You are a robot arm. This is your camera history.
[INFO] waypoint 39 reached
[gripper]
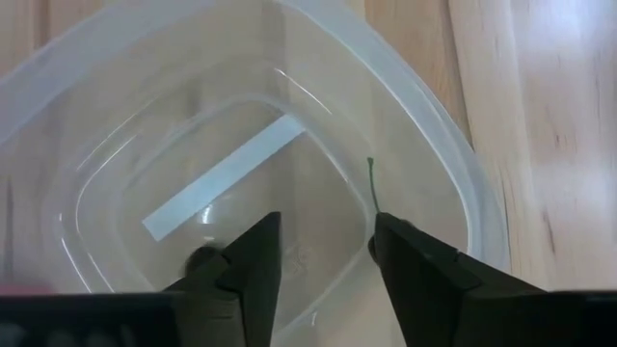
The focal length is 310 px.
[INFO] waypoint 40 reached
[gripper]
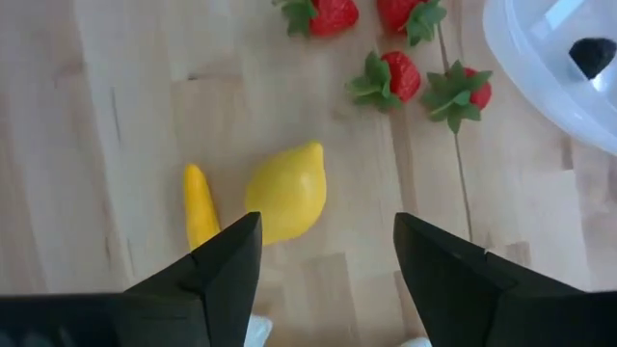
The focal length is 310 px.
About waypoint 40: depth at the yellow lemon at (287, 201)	6.3 inches.
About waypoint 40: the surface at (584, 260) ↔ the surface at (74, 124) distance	13.9 inches.
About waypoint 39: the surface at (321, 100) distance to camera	6.3 inches.
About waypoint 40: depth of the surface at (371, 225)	8.1 inches.
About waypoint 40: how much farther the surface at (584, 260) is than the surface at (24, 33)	1.9 inches.
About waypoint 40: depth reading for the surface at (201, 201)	7.1 inches.
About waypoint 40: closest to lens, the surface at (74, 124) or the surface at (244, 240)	The surface at (244, 240).
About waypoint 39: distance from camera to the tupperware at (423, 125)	6.5 inches.
